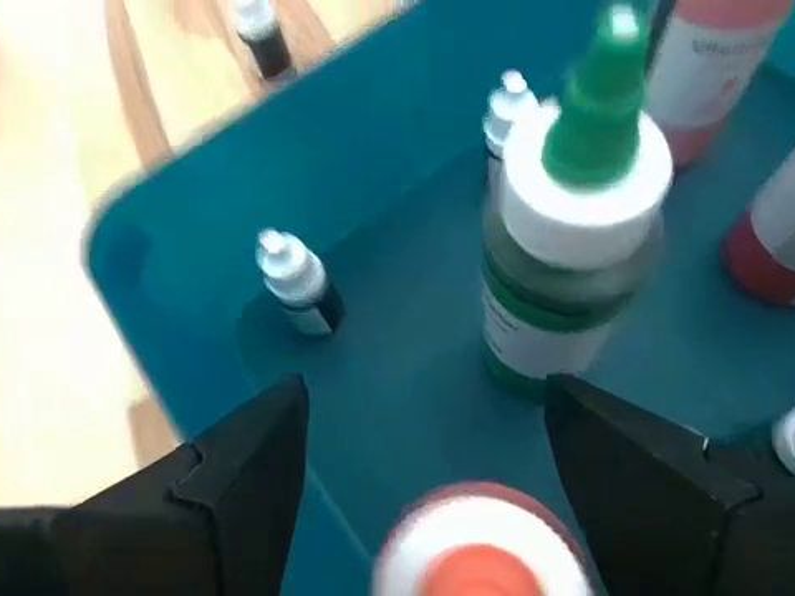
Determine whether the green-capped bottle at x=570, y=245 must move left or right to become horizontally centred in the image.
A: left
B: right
A

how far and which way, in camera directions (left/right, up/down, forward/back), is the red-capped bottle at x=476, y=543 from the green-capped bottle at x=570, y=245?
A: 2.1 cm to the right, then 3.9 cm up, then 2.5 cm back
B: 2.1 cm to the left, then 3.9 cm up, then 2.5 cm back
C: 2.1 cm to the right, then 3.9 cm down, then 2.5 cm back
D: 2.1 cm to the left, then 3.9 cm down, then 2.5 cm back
D

